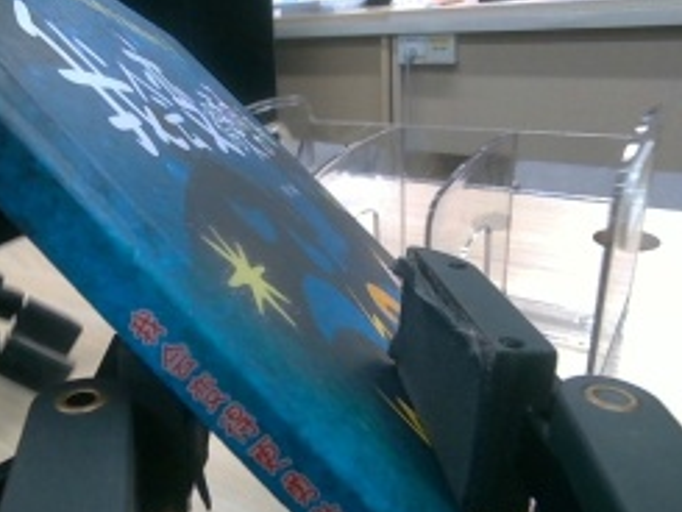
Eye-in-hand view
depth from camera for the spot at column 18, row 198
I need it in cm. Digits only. 6.1
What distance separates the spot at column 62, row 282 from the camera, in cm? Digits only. 51.7
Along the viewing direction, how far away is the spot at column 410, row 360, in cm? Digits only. 10.0
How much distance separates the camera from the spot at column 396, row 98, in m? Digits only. 1.760
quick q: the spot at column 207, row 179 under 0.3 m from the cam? Yes.
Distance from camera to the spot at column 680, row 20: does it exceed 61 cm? Yes.
